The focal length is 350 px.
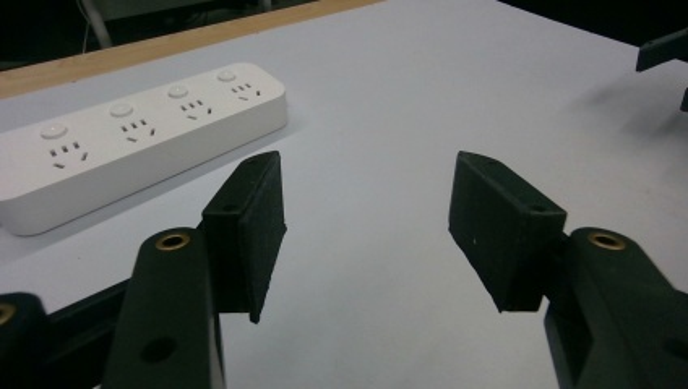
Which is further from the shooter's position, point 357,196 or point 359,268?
point 357,196

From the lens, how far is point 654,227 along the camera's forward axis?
25.4 centimetres

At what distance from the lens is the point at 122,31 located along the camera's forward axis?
1.858 meters

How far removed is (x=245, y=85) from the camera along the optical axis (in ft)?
0.937

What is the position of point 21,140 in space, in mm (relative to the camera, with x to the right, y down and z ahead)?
(-203, -34, 221)

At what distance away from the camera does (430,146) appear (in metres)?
0.303

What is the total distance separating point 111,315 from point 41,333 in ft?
0.035

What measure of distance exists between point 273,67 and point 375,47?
0.135 meters

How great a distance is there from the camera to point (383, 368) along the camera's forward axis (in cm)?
17.4

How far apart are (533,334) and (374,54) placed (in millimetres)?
342

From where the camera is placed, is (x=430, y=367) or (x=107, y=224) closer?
(x=430, y=367)

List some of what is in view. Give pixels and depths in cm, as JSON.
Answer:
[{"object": "power strip", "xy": [129, 138], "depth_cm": 22.9}]

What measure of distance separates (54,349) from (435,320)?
0.562ft

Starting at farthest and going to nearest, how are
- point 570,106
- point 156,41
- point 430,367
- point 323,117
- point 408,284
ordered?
point 156,41 > point 570,106 > point 323,117 > point 408,284 > point 430,367

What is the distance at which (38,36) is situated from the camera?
1449mm

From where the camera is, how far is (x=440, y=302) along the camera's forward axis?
20.1 cm

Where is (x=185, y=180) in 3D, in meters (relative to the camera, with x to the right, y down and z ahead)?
(-0.114, -0.010, 0.253)

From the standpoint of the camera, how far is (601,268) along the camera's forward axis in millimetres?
65
